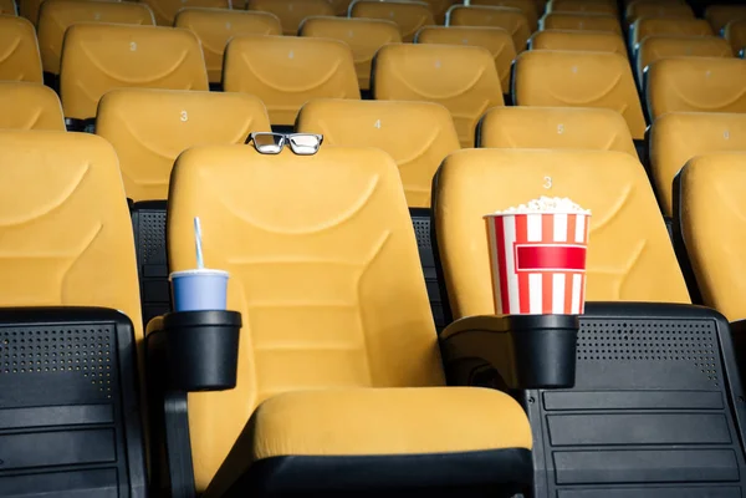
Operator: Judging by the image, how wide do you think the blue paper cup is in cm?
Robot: around 8 centimeters
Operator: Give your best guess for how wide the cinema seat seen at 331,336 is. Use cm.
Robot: around 52 centimeters
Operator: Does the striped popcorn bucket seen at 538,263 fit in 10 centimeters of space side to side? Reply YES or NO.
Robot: NO
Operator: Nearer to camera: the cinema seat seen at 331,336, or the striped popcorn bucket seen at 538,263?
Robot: the striped popcorn bucket
